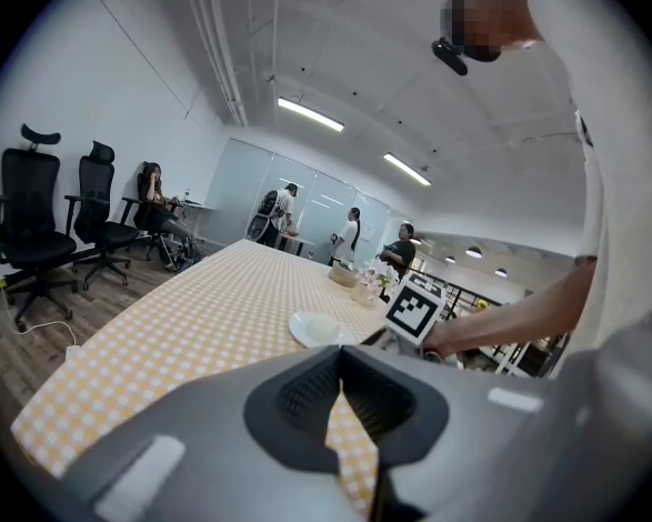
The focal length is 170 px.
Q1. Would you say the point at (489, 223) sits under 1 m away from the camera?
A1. no

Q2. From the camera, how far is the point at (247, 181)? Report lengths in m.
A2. 3.328 m

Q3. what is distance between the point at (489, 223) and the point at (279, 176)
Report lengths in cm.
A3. 475.4 cm

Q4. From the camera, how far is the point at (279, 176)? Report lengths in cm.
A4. 348.2 cm

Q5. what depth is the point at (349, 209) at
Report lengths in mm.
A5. 4060 mm

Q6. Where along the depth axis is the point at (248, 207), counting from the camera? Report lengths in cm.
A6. 344.7 cm

